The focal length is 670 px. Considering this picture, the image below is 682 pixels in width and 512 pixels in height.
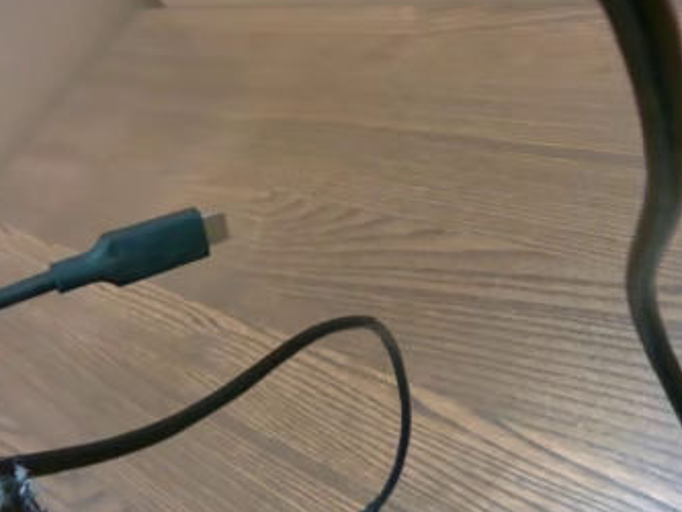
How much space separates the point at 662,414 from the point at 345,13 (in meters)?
0.548

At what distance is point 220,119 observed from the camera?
28.65 inches

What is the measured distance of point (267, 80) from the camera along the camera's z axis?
729 mm

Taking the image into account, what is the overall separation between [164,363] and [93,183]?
0.306m

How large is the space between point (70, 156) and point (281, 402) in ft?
1.678

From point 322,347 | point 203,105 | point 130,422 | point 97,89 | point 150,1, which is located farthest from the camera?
point 150,1

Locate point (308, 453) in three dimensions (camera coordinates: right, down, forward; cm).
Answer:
(-2.1, 13.2, 44.3)

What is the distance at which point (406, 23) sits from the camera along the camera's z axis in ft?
2.211

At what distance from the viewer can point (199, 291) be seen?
1.916 feet

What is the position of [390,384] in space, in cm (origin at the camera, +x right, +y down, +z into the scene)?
(3.3, 8.6, 44.5)

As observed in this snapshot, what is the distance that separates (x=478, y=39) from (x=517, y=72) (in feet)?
0.227

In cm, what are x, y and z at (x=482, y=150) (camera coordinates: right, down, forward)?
(11.3, -8.4, 52.9)

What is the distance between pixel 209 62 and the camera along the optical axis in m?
0.809

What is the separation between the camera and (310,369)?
0.482 m

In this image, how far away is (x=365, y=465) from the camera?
1.375 ft

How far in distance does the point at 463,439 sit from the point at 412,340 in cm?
8.2

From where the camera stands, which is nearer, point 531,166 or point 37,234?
point 531,166

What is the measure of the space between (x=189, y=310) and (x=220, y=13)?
0.466 meters

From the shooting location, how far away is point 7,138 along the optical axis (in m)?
0.920

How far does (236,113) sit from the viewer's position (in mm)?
721

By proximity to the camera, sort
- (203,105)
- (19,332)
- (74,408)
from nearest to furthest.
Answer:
(74,408), (19,332), (203,105)

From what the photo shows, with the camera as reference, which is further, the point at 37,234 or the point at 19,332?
the point at 37,234

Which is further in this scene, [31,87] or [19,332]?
[31,87]
